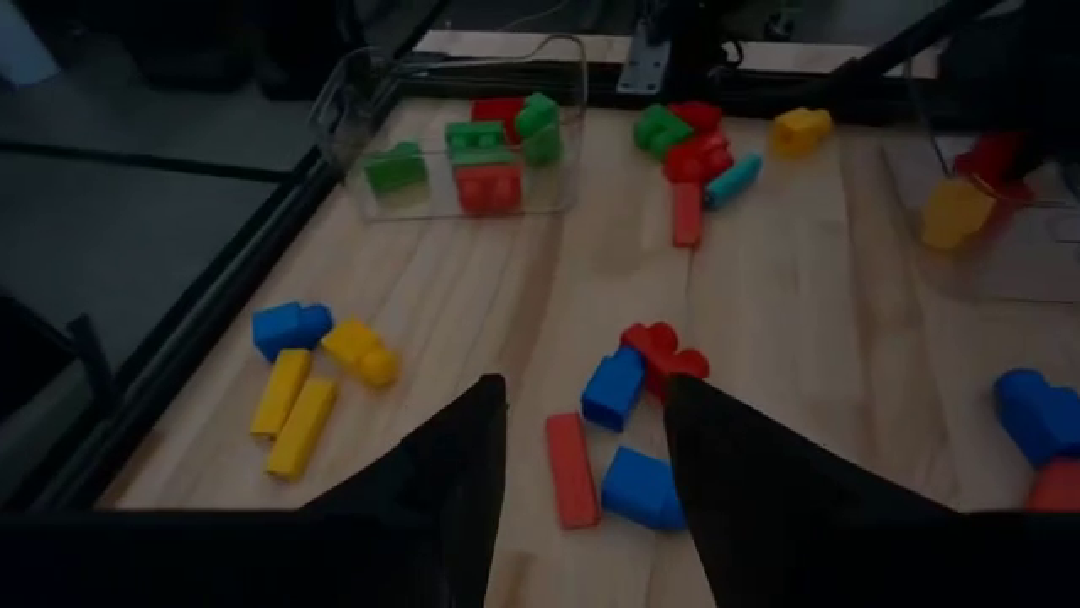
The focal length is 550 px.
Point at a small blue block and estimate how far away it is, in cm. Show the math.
Pixel: (613, 389)
Edges: (597, 422), (633, 349)
Span in pixels = sqrt((633 - 597)^2 + (422 - 349)^2) = 81 px
Actual span: about 5.8 cm
Depth = focal length * actual span / span in pixels = 550 * 5.8 / 81 = 39.4 cm
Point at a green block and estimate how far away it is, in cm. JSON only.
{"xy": [395, 168], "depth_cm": 52.5}
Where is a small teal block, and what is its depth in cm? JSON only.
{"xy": [736, 178], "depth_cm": 52.4}
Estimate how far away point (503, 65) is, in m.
0.71
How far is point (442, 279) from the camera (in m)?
0.50
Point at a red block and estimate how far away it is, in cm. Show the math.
Pixel: (567, 455)
Edges: (561, 414), (581, 525)
Span in pixels = sqrt((581 - 561)^2 + (525 - 414)^2) = 113 px
Actual span: about 7.6 cm
Depth = focal length * actual span / span in pixels = 550 * 7.6 / 113 = 37.0 cm
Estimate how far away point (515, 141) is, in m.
0.58
